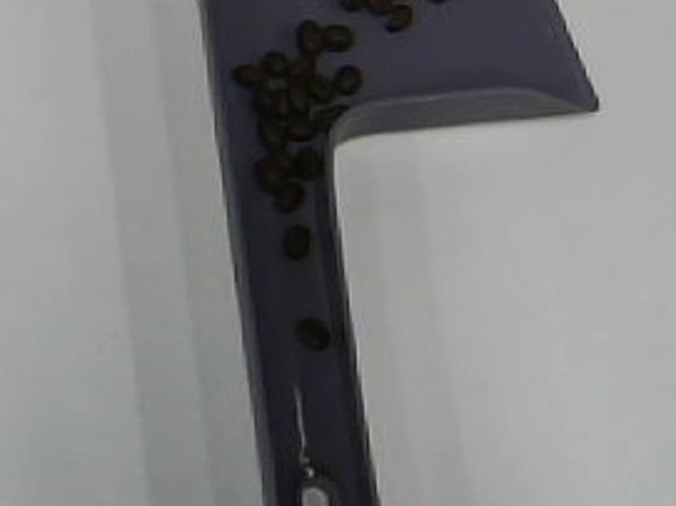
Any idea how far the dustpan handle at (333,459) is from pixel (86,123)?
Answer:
12.9 centimeters
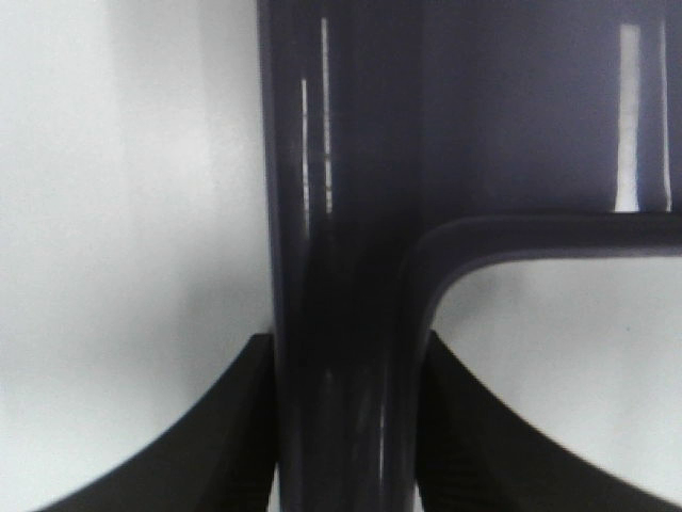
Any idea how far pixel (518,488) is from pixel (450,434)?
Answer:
2.1 centimeters
